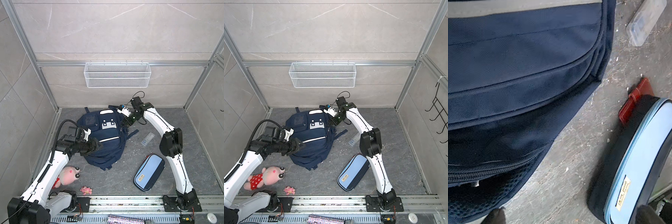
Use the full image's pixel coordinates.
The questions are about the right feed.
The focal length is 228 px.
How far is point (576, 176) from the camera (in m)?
0.354
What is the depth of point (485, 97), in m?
0.184
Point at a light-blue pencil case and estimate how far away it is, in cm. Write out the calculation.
Position in the image: (642, 153)
Endpoints: (605, 223), (660, 98)
Apparent span = √((660 − 605)² + (223 − 98)²) = 137 px
Actual span ≈ 21.5 cm
Distance from the camera = focal length × actual span / apparent span = 228 × 21.5 / 137 = 35.8 cm
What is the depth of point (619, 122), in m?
0.416
